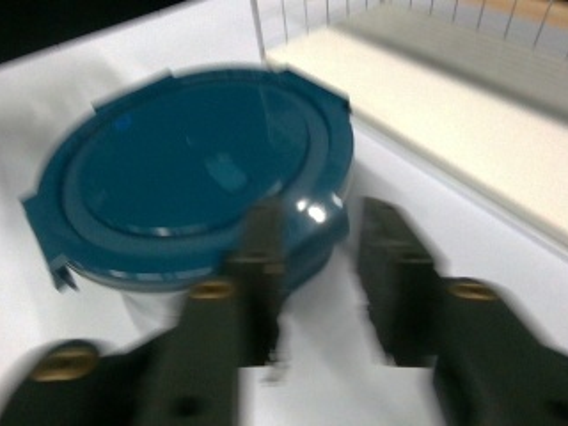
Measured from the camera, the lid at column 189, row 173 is 0.165 m away.
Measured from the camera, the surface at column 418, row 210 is 0.226 m away.
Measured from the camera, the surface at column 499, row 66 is 0.294 m away.
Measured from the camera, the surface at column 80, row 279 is 0.217 m away.
